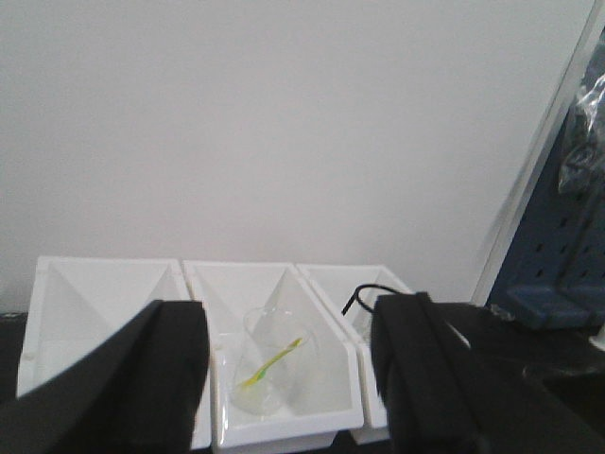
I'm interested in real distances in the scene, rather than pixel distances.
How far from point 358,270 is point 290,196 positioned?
15.1 cm

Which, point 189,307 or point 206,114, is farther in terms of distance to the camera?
point 206,114

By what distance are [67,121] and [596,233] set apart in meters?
0.961

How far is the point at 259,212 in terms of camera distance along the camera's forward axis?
66.6 centimetres

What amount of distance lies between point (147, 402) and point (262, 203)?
586 millimetres

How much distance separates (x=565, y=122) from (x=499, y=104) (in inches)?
5.10

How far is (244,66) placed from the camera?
57.5 centimetres

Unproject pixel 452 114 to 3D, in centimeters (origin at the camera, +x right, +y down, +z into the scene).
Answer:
(25.5, -14.6, 71.9)

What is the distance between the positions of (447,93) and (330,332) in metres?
0.410

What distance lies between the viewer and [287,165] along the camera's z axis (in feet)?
2.140

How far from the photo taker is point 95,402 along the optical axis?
0.232ft

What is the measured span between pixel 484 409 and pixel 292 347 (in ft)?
1.399

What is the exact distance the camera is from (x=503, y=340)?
81.0cm

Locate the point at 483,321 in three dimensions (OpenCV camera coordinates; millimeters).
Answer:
(361, 205, 858)

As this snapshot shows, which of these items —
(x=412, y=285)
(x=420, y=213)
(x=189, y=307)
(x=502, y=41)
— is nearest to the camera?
(x=189, y=307)

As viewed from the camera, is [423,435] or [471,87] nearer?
[423,435]

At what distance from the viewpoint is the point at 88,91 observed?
0.526 m

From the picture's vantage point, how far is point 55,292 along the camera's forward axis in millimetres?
514

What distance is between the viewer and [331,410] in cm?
48.6

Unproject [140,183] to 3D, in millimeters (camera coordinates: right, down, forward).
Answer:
(-185, -33, 589)

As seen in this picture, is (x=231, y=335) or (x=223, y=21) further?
(x=231, y=335)

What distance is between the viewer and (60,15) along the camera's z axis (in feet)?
1.599

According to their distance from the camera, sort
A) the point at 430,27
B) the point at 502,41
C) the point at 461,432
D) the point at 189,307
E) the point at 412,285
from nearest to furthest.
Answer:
the point at 461,432
the point at 189,307
the point at 430,27
the point at 502,41
the point at 412,285
